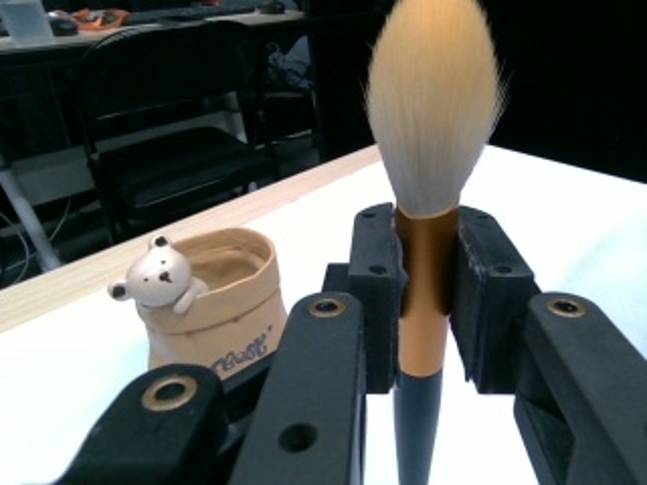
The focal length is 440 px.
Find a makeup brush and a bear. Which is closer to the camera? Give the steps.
Makeup brush: at (435, 91), depth ≈ 7.5 cm
Bear: at (160, 283), depth ≈ 19.5 cm
Depths: 7.5 < 19.5
Closer to the camera: makeup brush
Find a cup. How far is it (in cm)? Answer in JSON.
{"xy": [33, 25], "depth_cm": 93.3}
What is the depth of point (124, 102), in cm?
93.3
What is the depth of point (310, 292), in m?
0.338
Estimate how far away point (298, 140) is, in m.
2.550
